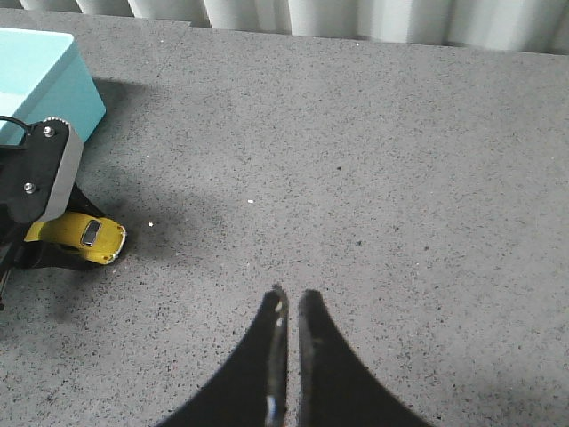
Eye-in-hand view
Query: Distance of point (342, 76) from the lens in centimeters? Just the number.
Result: 54
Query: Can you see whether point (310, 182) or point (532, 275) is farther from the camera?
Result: point (310, 182)
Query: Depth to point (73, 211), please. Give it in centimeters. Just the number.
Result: 40
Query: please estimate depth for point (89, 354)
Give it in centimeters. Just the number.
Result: 38
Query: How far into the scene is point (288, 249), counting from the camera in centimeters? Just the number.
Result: 41
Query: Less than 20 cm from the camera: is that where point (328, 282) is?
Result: No.
